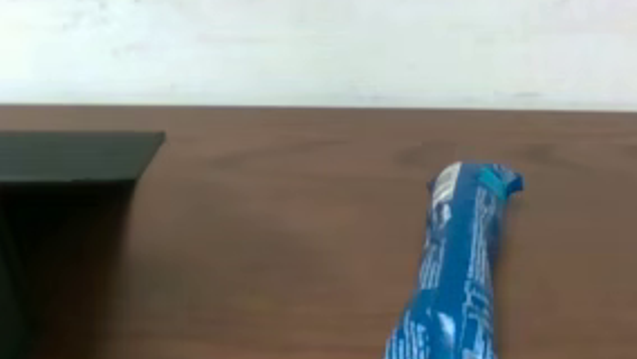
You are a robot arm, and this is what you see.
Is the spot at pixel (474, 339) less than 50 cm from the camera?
Yes
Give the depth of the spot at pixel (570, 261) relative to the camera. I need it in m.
0.406 m from the camera.
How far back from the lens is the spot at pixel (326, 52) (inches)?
It's roughly 24.0 in from the lens.
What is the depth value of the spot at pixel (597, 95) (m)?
It's 0.598 m away.
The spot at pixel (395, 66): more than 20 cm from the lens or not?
Yes
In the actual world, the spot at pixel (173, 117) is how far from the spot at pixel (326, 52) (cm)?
About 13.5 cm.
